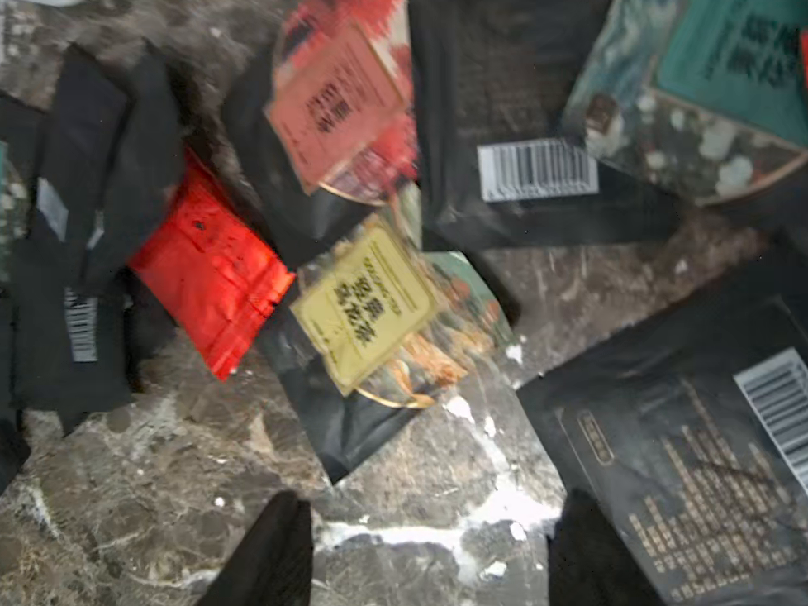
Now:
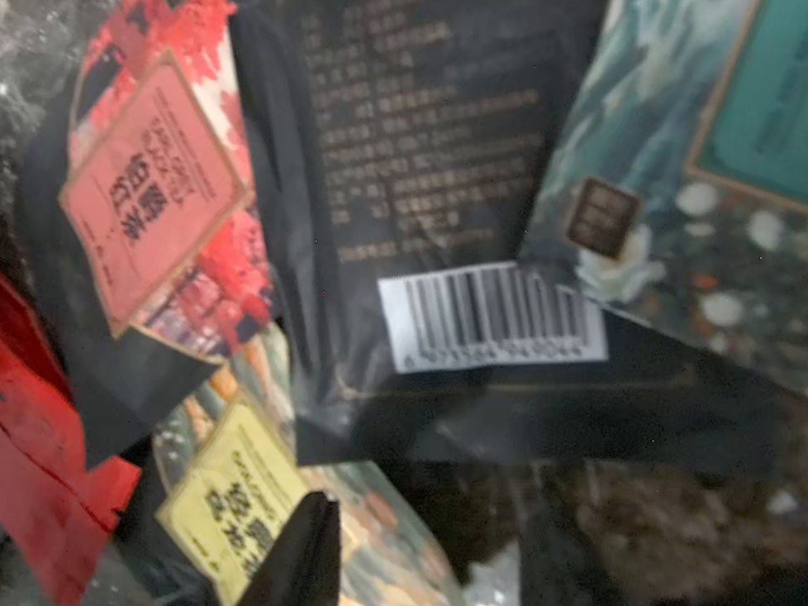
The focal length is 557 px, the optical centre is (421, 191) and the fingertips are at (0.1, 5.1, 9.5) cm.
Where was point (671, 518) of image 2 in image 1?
[624, 281]
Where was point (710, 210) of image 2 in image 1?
[653, 109]
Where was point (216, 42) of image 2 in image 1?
[387, 16]
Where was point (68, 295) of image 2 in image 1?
[262, 167]
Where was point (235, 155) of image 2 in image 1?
[399, 82]
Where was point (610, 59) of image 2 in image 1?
[610, 33]
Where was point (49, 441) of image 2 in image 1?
[232, 254]
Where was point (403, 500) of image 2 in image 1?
[473, 282]
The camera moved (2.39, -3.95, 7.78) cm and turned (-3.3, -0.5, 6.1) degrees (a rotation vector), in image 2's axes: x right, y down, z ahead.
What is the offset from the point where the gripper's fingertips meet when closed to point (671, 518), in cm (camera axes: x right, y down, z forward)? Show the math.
Same point in image 1: (624, 281)
Lens distortion: small
Without the rotation = (624, 281) rotated by (3.3, 0.5, -6.1) degrees = (635, 226)
Disparity in y = 226 − 518 = -292 px
Pixels from centre = 226 − 191 = 35 px
Depth = (focal length × move down − pixels from centre × move ahead) / disparity = (557 × (-3.95) − 35 × 7.78) / (-292) = (-2200.15 − 272.3) / (-292) = -2472.45 / (-292) = 8.5 cm
Right of the camera ≈ 3.8 cm
Down from the camera ≈ 4.6 cm
From the fingertips = (right, down, depth) − fingertips = (3.8, 4.6, 8.5) − (0.1, 5.1, 9.5) = (3.7, -0.5, -1.0) cm
Would closing now pinch that exact spot? maybe
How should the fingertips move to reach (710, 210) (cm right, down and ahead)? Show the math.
Same point in image 1: (653, 109)
Lens distortion: small
Without the rotation = (653, 109) rotated by (3.3, 0.5, -6.1) degrees = (650, 51)
Disparity in y = 51 − 210 = -159 px
Pixels from centre = 51 − 191 = -140 px
Depth = (focal length × move down − pixels from centre × move ahead) / disparity = (557 × (-3.95) − (-140) × 7.78) / (-159) = (-2200.15 − (-1089.2)) / (-159) = -1110.95 / (-159) = 7.0 cm
Right of the camera = (x − centre x) × depth / focal length = (710 − 421) × 7.0 / 557 = 3.6 cm
Down from the camera = (y − centre y) × depth / focal length = (210 − 191) × 7.0 / 557 = 0.2 cm
From the fingertips = (right, down, depth) − fingertips = (3.6, 0.2, 7.0) − (0.1, 5.1, 9.5) = (3.5, -4.9, -2.5) cm
Would closing now pinch that exact spot? no
